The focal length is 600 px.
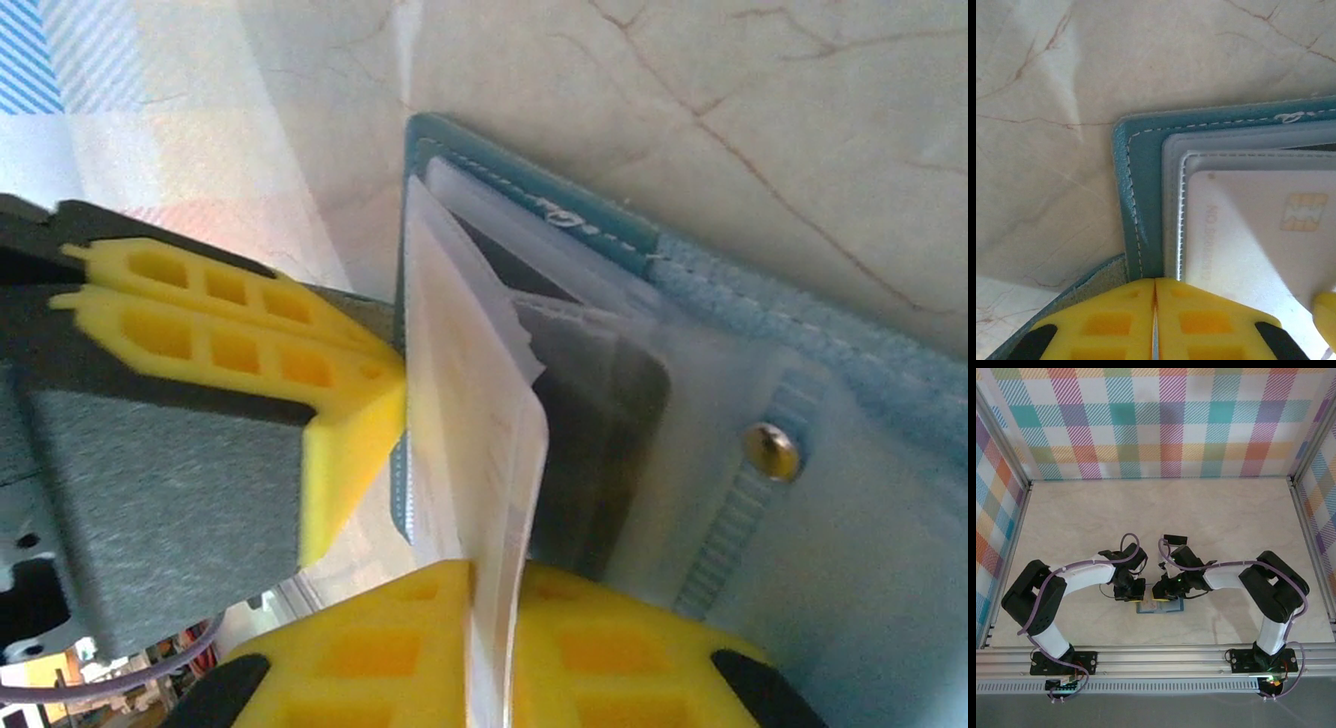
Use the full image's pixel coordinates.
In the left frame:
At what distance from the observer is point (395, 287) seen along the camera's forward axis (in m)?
0.120

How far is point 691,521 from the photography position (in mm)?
74

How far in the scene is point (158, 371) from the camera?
0.081 m

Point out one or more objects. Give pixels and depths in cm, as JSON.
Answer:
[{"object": "metal snap stud", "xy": [772, 445], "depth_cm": 6.3}]

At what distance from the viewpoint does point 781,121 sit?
6.0 cm

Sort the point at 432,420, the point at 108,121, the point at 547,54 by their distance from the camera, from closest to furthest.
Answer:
the point at 547,54 < the point at 432,420 < the point at 108,121

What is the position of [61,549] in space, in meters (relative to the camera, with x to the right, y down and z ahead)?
(-0.062, 0.027, 0.088)

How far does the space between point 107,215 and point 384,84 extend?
5.7 cm

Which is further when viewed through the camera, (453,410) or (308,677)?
(453,410)

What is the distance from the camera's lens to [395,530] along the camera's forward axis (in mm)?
167

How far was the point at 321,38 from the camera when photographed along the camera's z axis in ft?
0.414

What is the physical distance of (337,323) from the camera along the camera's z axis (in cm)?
12.0

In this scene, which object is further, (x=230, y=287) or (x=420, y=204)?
(x=230, y=287)

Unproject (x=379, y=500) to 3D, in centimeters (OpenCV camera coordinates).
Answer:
(-2.7, 3.8, 16.9)

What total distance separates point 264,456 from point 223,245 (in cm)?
15.7

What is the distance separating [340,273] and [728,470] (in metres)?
0.109

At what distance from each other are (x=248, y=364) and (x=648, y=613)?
7.0 centimetres

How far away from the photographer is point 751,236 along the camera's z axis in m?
0.066
